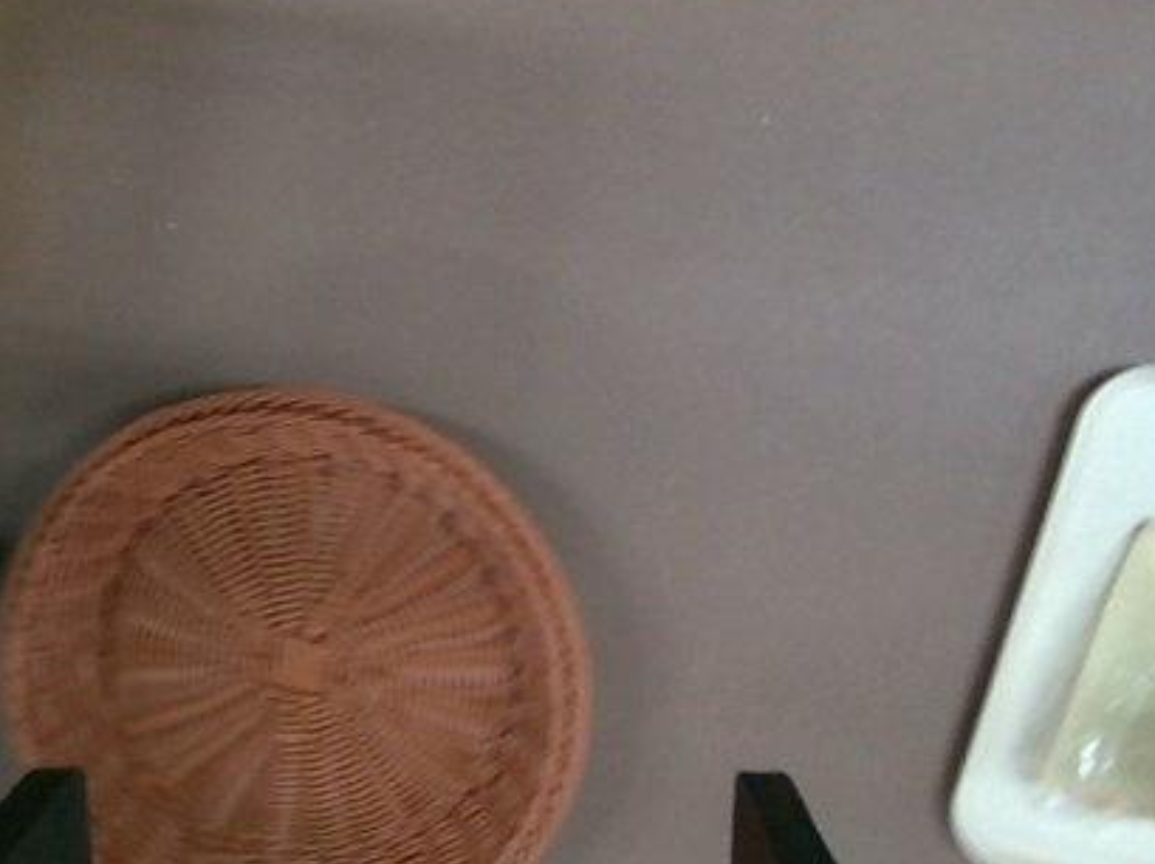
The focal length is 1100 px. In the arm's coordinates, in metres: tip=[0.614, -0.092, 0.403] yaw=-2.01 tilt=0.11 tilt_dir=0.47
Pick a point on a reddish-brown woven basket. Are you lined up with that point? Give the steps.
Reddish-brown woven basket: at (289, 628)
Going straight down, the gripper lands at: (541, 454)
Error right in the picture: about -0.130 m
Error up in the picture: about -0.088 m
Picture right, in the arm's axes = (cos(yaw), sin(yaw)) = (cos(-2.01), sin(-2.01)) = (-0.425, -0.905)
Picture up, in the arm's axes = (-sin(yaw), cos(yaw)) = (0.905, -0.425)
Move = error right * picture right + error up * picture up = -0.130 * (-0.425, -0.905) + (-0.088) * (0.905, -0.425) = (-0.024, 0.155) m
New position = tip + move = (0.614, -0.092) + (-0.024, 0.155) = (0.590, 0.063) m
Length of the move = sqrt((-0.024)^2 + 0.155^2) = 0.157 m
Lined up (within 0.02 m)? 0.157 >= 0.02, so no
